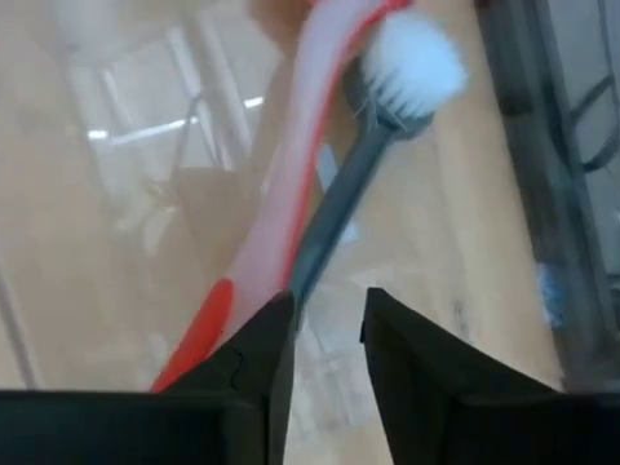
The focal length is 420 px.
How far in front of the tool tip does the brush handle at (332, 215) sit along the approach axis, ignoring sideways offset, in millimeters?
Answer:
Around 61 millimeters forward.
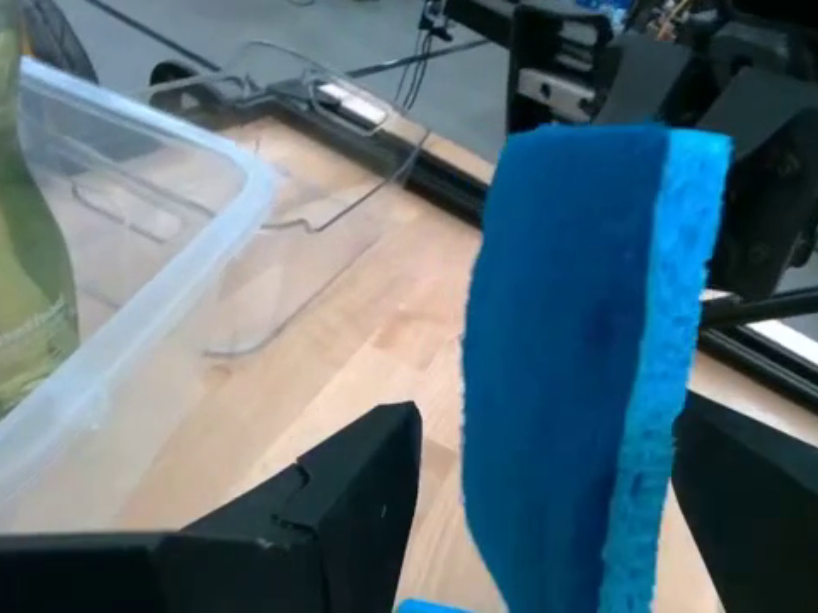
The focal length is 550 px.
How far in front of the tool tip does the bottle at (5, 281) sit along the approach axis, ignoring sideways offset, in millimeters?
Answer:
Around 93 millimeters forward.
